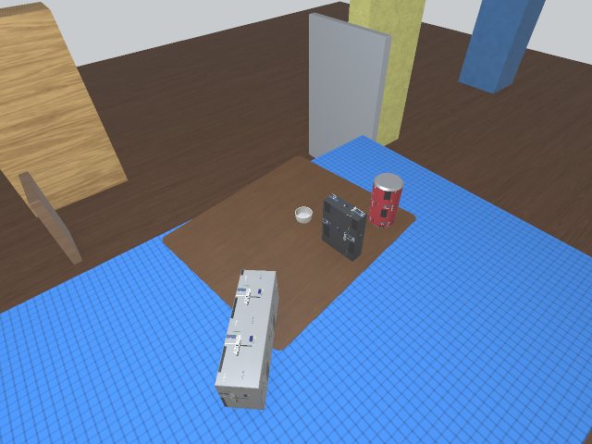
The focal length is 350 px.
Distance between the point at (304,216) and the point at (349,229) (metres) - 0.184 metres
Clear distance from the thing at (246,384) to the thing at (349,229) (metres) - 0.180 metres
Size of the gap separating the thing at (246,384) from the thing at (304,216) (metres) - 0.222 metres
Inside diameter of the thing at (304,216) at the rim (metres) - 0.040 metres
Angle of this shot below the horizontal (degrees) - 44 deg
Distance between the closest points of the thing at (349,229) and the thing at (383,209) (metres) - 0.093 metres
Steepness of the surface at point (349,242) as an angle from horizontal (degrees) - 90 deg
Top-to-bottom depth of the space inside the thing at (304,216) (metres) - 0.018 metres
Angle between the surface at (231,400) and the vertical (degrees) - 0 deg
